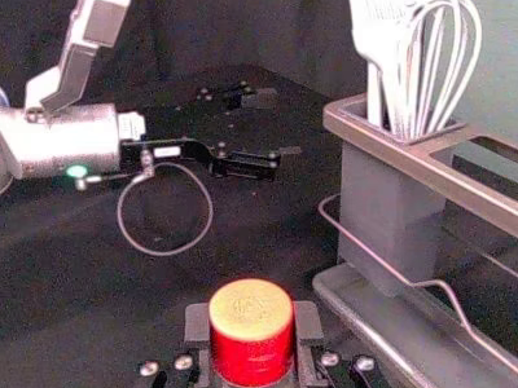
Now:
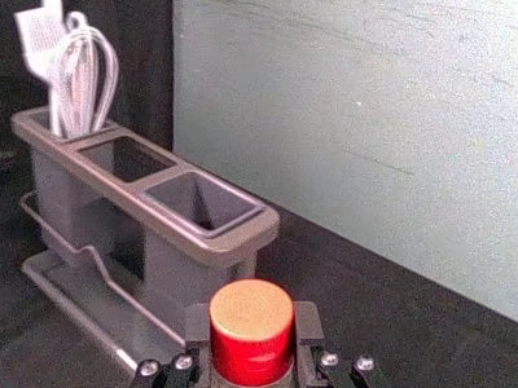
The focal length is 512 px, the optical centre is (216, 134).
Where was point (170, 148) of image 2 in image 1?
hidden
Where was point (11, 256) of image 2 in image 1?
[293, 266]
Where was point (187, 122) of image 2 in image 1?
hidden
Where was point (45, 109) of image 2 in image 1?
[361, 99]
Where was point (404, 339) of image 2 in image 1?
out of view
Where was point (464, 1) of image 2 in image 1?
out of view
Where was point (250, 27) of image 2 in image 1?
out of view
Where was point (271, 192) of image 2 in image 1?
out of view
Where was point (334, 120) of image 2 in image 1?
out of view
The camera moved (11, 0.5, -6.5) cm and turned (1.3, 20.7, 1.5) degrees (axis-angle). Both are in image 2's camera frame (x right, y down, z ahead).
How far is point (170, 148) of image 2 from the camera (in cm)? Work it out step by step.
In image 1: hidden, so can't triangulate
Depth by eye: about 116.5 cm
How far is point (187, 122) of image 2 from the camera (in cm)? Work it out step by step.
In image 1: hidden, so can't triangulate
Depth by eye: about 111.3 cm
